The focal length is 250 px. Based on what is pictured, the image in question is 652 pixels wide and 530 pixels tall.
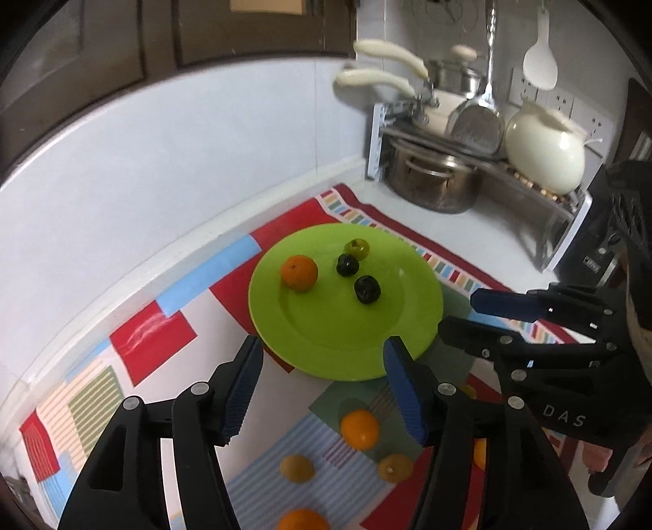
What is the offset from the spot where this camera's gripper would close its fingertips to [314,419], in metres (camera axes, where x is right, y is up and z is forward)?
(-0.008, -0.094, 0.070)

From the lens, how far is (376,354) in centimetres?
23.0

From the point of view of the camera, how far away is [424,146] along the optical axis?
1.152 ft

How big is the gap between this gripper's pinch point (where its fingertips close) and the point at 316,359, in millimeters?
103

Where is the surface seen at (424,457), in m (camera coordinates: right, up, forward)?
(0.091, -0.163, 0.169)

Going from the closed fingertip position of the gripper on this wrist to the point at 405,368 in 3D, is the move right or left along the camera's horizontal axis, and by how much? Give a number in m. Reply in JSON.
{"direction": "right", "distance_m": 0.032}

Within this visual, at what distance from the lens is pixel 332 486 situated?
157 mm

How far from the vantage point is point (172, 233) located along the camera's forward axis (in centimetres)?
26.4

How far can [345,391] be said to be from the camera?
0.716 ft

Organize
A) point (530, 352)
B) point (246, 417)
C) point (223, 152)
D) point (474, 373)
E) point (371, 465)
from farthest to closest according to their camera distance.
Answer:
point (223, 152) > point (474, 373) > point (246, 417) > point (371, 465) > point (530, 352)

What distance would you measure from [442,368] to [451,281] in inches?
5.05

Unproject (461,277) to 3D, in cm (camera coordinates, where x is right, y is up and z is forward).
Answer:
(19.3, -0.1, 31.4)

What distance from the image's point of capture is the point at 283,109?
280 mm

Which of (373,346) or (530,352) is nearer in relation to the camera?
(530,352)

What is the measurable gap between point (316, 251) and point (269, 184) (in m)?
0.123

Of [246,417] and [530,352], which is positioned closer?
[530,352]

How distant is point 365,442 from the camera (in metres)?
0.167

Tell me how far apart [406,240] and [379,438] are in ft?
0.905

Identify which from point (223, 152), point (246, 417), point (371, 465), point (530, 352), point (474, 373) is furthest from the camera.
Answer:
point (223, 152)

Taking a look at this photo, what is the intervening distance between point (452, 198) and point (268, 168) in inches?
12.34

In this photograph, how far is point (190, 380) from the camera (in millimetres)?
219

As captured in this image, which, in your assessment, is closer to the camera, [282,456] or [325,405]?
[282,456]

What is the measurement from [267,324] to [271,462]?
5.39 inches

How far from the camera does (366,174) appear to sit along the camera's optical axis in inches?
18.93

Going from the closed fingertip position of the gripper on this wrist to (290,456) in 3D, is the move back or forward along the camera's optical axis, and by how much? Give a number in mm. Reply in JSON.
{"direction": "forward", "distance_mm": 33}

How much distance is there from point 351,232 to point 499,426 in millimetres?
311

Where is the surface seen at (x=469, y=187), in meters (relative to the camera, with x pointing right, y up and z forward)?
(0.261, 0.159, 0.374)
